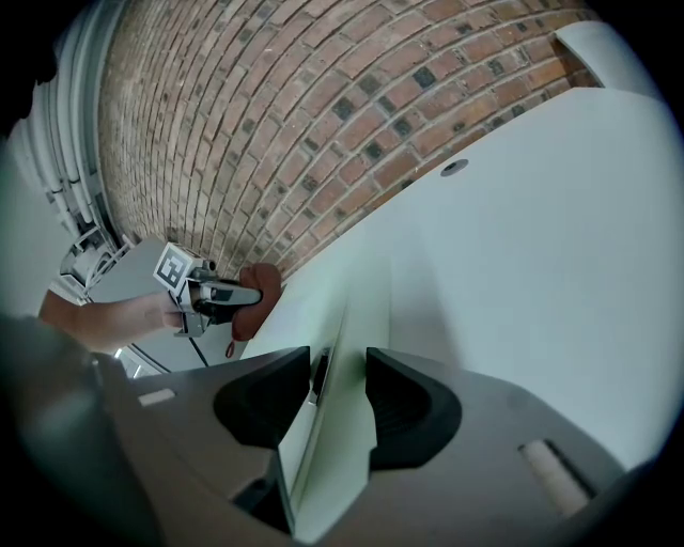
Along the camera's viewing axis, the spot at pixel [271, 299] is 10.9 inches out.
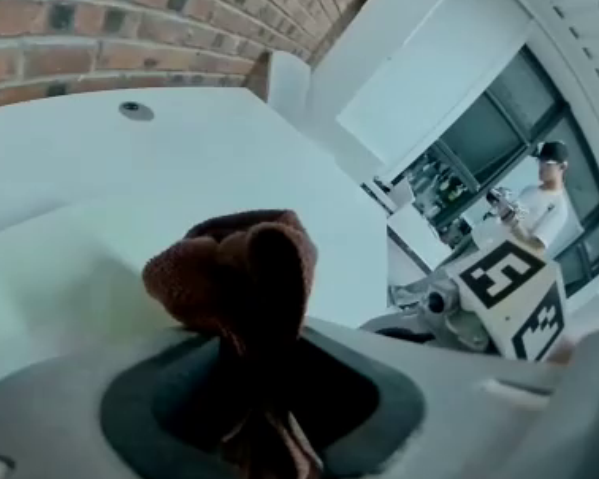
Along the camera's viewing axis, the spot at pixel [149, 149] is 10.6 inches out.
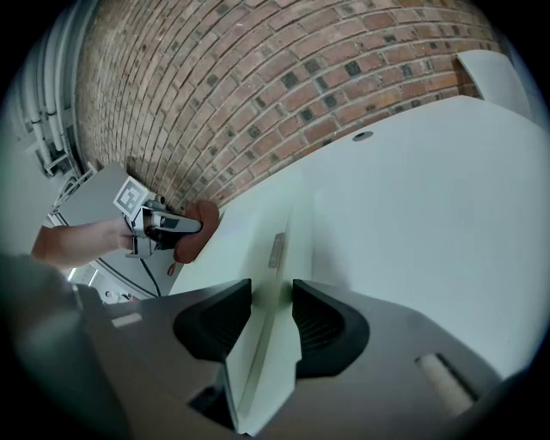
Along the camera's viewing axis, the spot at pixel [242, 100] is 13.0 inches out.
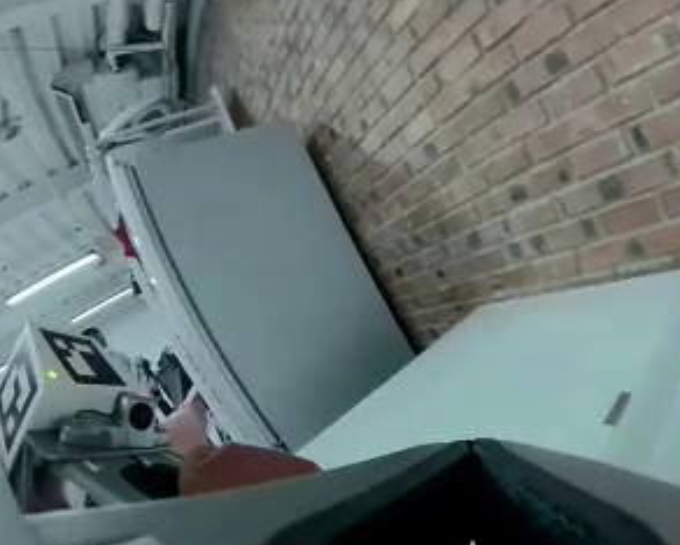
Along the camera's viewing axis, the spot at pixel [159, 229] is 37.4 inches out.
